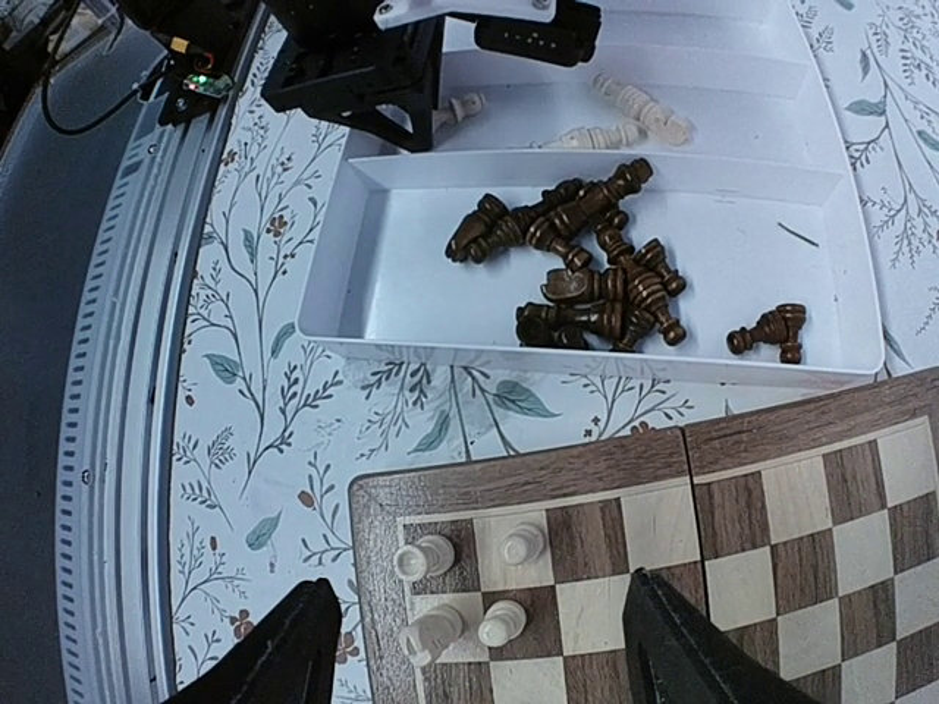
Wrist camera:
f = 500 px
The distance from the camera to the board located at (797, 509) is one hundred sixty-four millimetres.
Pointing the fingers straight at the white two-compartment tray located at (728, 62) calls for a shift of one hundred forty-seven millimetres to the right and one hundred thirty-nine millimetres up.
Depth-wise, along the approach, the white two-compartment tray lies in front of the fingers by two hundred fourteen millimetres.
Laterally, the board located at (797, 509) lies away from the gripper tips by one hundred twenty-nine millimetres to the right.
